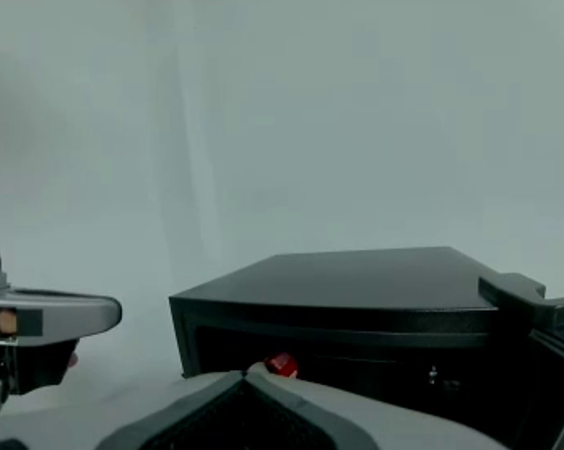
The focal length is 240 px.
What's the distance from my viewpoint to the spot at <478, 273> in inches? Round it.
10
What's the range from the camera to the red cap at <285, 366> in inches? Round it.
12
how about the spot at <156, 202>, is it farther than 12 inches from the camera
Yes.
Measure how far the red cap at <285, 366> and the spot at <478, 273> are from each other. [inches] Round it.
11
